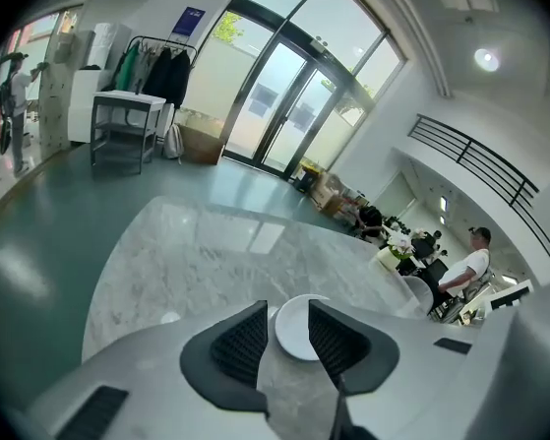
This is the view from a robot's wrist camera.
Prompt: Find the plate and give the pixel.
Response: [295, 333]

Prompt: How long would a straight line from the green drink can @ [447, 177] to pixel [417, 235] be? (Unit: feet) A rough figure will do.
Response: I can't answer that: there isn't a green drink can in the photo.

